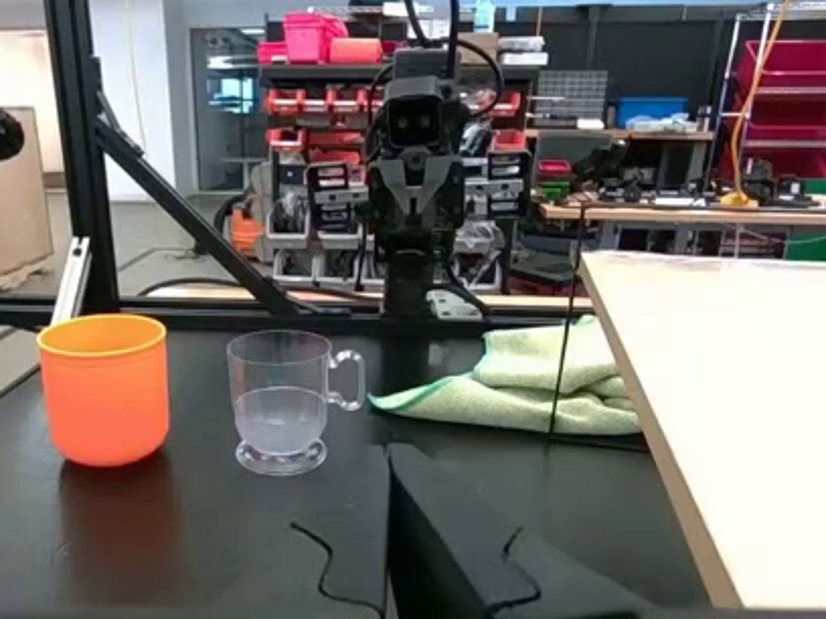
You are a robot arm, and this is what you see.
Prompt: Relative to where the hand is now, is the orange handled mug left or right?
Response: left

Prompt: What is the fingertip distance to the light green cloth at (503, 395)?
Response: around 44.4 cm

Prompt: In the direction the gripper is pointing, how far off is the orange handled mug?
Response: around 30.3 cm

